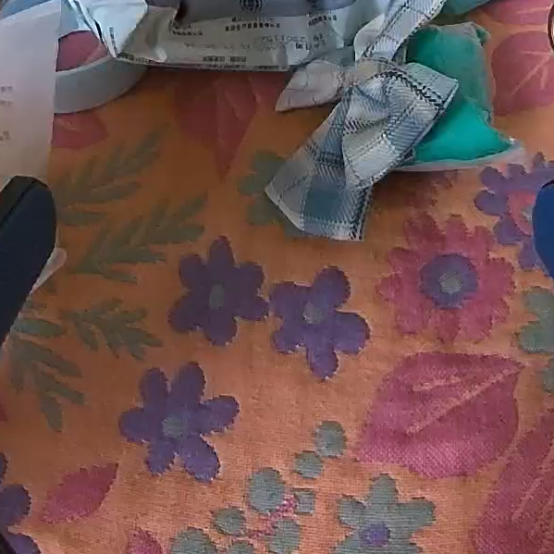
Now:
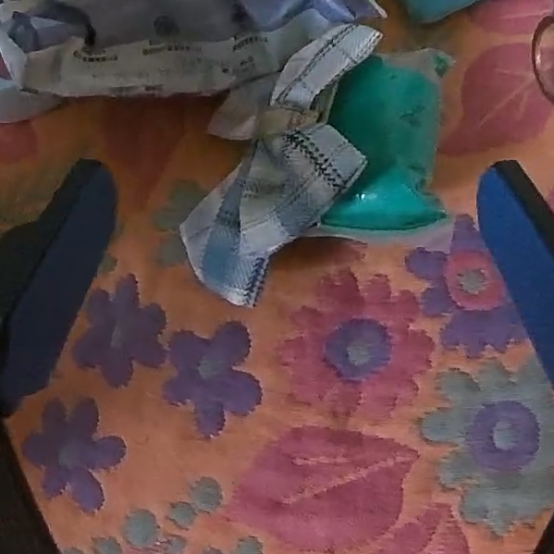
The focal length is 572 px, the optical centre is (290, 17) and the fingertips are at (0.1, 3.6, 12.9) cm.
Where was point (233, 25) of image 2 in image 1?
[307, 4]
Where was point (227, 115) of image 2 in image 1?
[299, 89]
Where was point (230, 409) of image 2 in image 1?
[342, 348]
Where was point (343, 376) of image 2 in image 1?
[441, 305]
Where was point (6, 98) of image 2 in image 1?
[92, 75]
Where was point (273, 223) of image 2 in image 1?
[384, 145]
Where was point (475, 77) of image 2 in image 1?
[501, 58]
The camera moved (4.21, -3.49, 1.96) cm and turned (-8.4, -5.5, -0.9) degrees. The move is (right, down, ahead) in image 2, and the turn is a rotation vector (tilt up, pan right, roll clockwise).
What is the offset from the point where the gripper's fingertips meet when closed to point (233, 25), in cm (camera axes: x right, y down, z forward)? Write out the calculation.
In image 1: (307, 4)
Lens distortion: small
Corrected for the turn = (307, 4) rotated by (8.4, 5.5, 0.9) degrees = (364, -81)
Disparity in x = 364 - 233 = 131 px
Pixels from centre = 364 - 290 = 74 px
Depth = (focal length * move right - pixels from centre * move ahead) / disparity = (572 * 4.21 - 74 * 1.96) / 131 = (2408.12 - 145.04) / 131 = 2263.08 / 131 = 17.3 cm
Right of the camera = (x - centre x) * depth / focal length = (233 - 290) * 17.3 / 572 = -1.7 cm
Down from the camera = (y - centre y) * depth / focal length = (25 - 17) * 17.3 / 572 = 0.2 cm
From the fingertips = (right, down, depth) - fingertips = (-1.7, 0.2, 17.3) - (0.1, 3.6, 12.9) = (-1.8, -3.4, 4.4) cm
Between the fingers? no
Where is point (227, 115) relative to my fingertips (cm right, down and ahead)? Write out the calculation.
In image 1: (299, 89)
Lens distortion: small
Corrected for the turn = (299, 89) rotated by (8.4, 5.5, 0.9) degrees = (354, 5)
Disparity in x = 354 - 227 = 127 px
Pixels from centre = 354 - 290 = 64 px
Depth = (focal length * move right - pixels from centre * move ahead) / disparity = (572 * 4.21 - 64 * 1.96) / 127 = (2408.12 - 125.44) / 127 = 2282.68 / 127 = 18.0 cm
Right of the camera = (x - centre x) * depth / focal length = (227 - 290) * 18.0 / 572 = -2.0 cm
Down from the camera = (y - centre y) * depth / focal length = (115 - 17) * 18.0 / 572 = 3.1 cm
From the fingertips = (right, down, depth) - fingertips = (-2.0, 3.1, 18.0) - (0.1, 3.6, 12.9) = (-2.1, -0.5, 5.1) cm
Between the fingers? no
